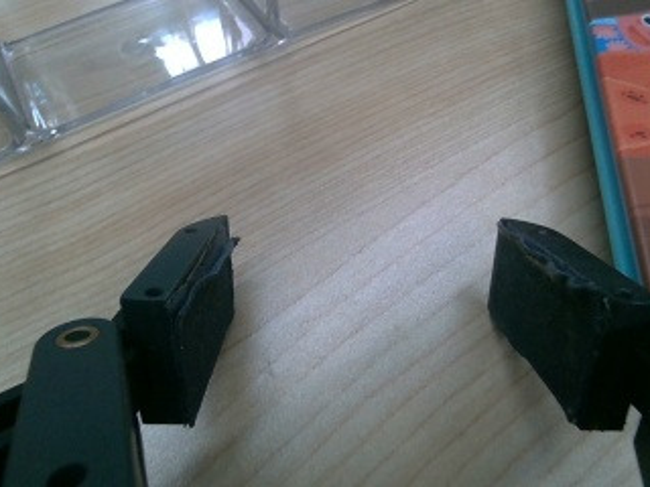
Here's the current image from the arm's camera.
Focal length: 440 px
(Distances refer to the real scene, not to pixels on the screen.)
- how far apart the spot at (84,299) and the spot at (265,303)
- 4.4 centimeters
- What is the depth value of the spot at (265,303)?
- 10.6 centimeters
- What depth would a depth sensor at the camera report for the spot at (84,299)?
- 10.6 centimeters
